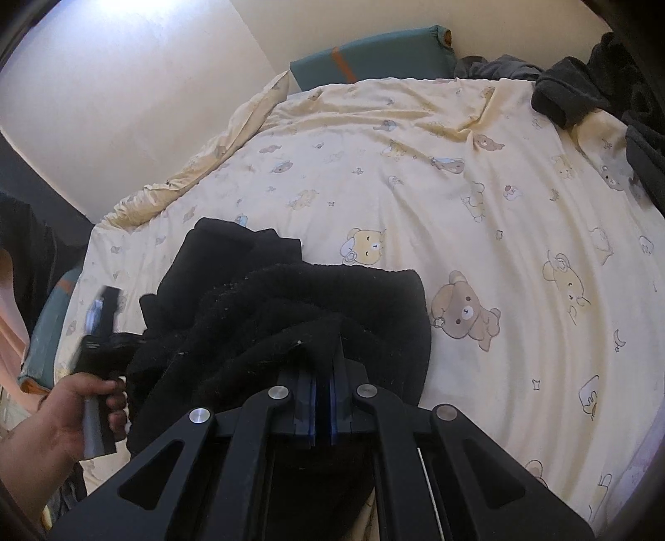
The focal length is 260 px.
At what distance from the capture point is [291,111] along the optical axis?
0.776 m

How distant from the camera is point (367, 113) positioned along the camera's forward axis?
1.696 ft

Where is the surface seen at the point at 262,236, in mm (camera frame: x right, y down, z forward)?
(-92, -63, 383)

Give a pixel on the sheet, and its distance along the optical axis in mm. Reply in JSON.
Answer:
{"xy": [498, 207], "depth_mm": 222}

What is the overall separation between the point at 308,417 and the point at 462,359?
142 millimetres

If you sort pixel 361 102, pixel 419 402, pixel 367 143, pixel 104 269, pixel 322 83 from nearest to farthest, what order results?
pixel 419 402 < pixel 367 143 < pixel 361 102 < pixel 104 269 < pixel 322 83

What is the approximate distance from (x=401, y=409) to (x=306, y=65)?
126.9cm

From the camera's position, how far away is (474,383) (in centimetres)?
14.7

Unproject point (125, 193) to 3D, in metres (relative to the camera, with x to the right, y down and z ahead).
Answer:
(-1.177, -0.502, 1.133)

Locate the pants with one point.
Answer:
[291,299]

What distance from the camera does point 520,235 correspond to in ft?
0.625

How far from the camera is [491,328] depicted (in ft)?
0.535

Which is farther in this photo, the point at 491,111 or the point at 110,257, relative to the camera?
the point at 110,257

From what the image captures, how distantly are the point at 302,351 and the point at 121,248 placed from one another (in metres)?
1.019

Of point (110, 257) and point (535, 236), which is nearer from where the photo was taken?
point (535, 236)

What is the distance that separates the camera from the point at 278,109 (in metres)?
0.832

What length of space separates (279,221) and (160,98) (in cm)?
140.2

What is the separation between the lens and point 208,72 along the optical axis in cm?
103.2

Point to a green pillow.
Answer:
(374, 54)

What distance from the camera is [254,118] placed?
84.7 cm
